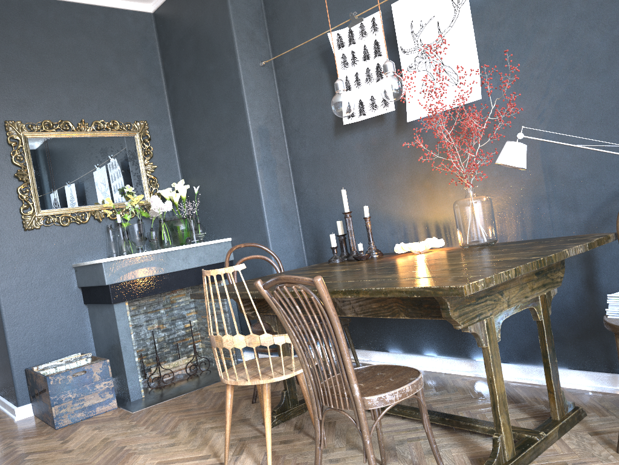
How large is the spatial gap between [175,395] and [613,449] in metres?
2.58

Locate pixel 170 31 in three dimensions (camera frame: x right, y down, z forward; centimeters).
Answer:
(-113, -170, 435)

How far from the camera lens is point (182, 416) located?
3.09m

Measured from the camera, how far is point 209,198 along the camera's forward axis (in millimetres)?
4258

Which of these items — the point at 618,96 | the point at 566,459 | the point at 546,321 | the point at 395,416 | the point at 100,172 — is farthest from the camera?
the point at 100,172

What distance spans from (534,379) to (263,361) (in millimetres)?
1351

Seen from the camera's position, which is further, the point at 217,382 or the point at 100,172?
the point at 100,172

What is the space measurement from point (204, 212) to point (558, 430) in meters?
3.08

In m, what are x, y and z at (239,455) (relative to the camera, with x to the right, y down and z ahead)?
(-0.31, 0.96, 2.39)

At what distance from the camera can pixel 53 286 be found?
384cm

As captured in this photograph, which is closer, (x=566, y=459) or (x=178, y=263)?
(x=566, y=459)

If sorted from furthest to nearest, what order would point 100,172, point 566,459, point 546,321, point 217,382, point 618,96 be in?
point 100,172, point 217,382, point 618,96, point 546,321, point 566,459

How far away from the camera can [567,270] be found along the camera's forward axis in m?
2.49

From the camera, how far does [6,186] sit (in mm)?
3704

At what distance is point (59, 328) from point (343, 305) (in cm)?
255

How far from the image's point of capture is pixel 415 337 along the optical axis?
10.7ft

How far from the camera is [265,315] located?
2.71m

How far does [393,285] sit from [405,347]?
5.68ft

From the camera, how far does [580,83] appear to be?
2.33 metres

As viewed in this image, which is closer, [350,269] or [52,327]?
[350,269]

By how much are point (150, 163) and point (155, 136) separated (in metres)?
0.26

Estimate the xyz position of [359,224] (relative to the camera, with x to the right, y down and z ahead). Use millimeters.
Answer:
(326, -104, 3463)

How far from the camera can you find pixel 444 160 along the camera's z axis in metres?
2.91
